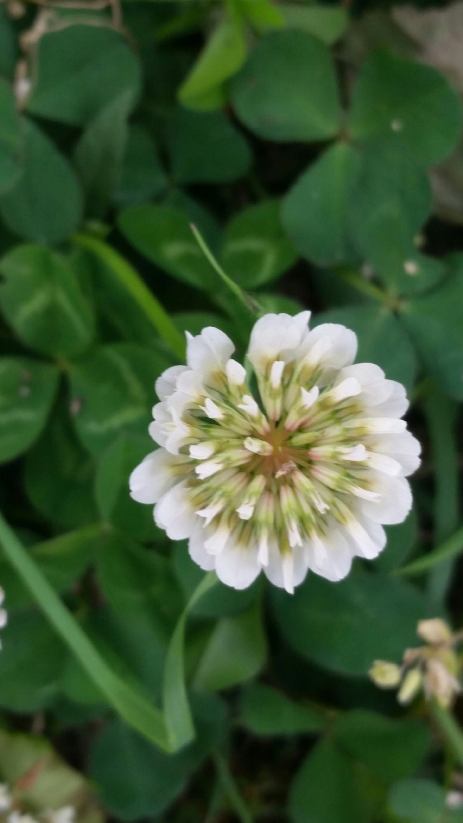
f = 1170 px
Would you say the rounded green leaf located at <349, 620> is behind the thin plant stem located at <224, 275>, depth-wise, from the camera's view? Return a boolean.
true

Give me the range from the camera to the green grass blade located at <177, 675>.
approximately 91 millimeters

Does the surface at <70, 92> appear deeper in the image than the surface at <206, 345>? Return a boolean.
true

